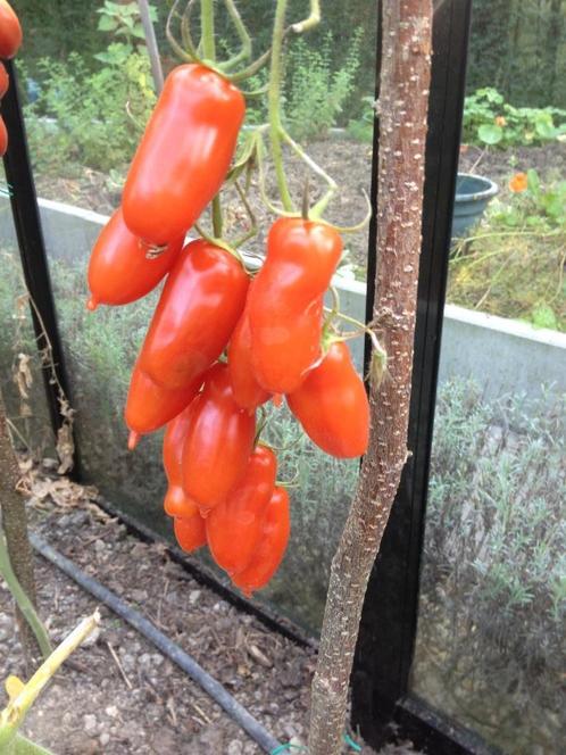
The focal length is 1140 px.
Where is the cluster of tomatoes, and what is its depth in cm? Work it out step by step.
Position in the image: (224, 332)
Endpoints: (179, 68), (265, 582)
Span in the image = √((265 − 179)² + (582 − 68)²) = 521 px
Physical span ≈ 30.3 cm
Distance = focal length × physical span / span in the image = 1140 × 30.3 / 521 = 66.3 cm
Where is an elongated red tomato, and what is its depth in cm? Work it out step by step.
Position in the image: (182, 154)
Endpoints: (146, 240), (214, 72)
Span in the image = √((214 − 146)² + (240 − 72)²) = 181 px
Physical span ≈ 9.9 cm
Distance = focal length × physical span / span in the image = 1140 × 9.9 / 181 = 62.4 cm
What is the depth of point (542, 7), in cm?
94.8
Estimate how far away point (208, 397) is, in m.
0.70
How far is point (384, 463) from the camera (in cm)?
73.3
